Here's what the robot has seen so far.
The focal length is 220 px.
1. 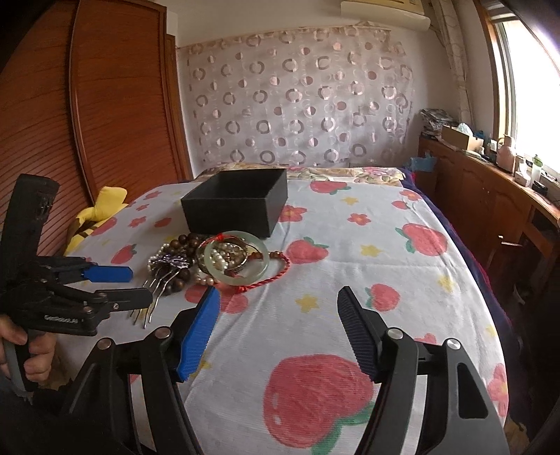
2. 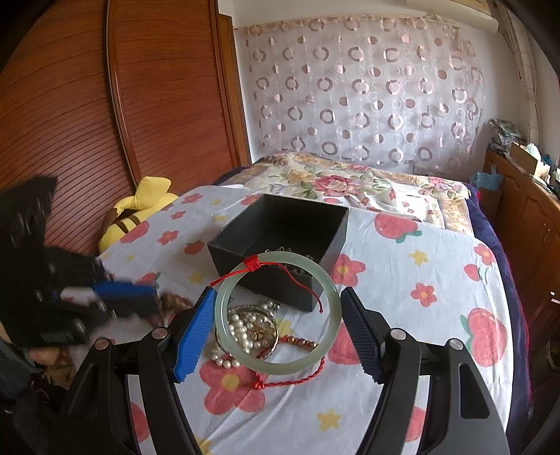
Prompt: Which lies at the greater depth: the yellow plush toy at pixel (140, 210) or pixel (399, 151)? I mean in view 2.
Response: Pixel (399, 151).

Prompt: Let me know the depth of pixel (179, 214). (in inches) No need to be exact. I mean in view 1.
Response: ~15 inches.

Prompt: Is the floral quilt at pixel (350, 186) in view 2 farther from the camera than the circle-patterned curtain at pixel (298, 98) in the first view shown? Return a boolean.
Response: False

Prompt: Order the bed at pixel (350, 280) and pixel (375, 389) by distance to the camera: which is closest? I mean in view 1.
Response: Pixel (375, 389).

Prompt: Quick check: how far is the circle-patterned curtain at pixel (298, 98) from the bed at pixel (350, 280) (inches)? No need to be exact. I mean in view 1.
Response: ~80 inches.

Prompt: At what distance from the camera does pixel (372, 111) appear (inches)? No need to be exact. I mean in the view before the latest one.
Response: ~65 inches.

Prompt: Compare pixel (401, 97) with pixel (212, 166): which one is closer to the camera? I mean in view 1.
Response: Pixel (401, 97).

